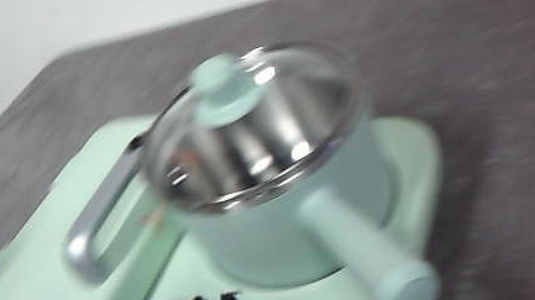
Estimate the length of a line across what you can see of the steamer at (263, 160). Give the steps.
True span ≈ 16.8 cm
Edge pixels: (250, 284), (276, 45)
Span in pixels = sqrt((276 - 250)^2 + (284 - 45)^2) = 240 px
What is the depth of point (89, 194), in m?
0.50
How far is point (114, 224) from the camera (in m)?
0.42
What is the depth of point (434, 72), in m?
0.53
